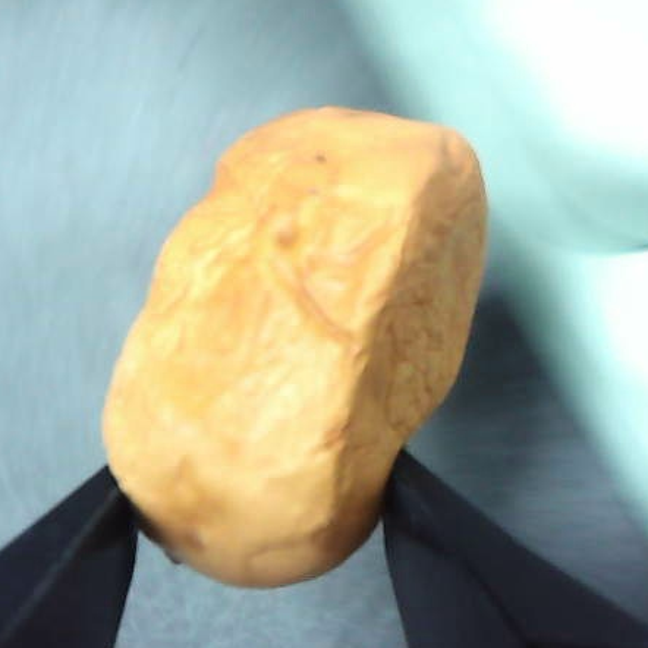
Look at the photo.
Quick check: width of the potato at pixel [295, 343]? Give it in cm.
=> For the potato at pixel [295, 343], the width is 4.9 centimetres.
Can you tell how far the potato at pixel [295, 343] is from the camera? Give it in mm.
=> The potato at pixel [295, 343] has a depth from the camera of 86 millimetres.
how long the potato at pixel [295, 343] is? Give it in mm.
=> The longest side of the potato at pixel [295, 343] is approximately 73 millimetres.
